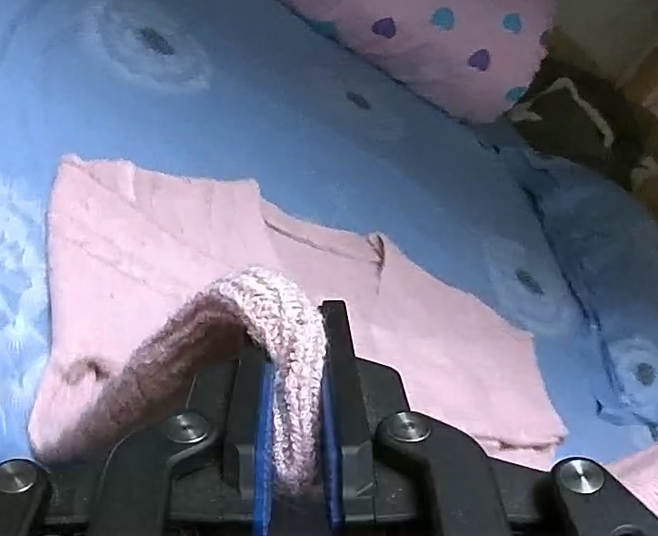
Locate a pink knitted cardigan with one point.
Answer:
(207, 283)

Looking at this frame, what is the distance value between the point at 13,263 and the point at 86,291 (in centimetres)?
5.1

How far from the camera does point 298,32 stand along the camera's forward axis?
2.903ft

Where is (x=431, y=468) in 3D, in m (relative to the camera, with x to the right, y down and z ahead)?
(0.014, 0.028, 0.074)

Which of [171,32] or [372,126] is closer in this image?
[171,32]

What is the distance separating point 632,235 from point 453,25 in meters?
0.531

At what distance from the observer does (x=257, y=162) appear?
57.2 cm

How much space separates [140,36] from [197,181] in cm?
23.8

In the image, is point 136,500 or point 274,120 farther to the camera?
point 274,120

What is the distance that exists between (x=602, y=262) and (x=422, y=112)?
16.91 inches

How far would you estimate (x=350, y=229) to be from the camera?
0.595 meters

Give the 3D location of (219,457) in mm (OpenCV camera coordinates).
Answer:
(-16, 30, 82)

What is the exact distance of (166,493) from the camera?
0.227 ft

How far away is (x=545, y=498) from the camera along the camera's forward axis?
0.236ft

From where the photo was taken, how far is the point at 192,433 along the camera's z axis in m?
0.082

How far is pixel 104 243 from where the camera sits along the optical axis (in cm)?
37.1

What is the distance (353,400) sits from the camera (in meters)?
0.091
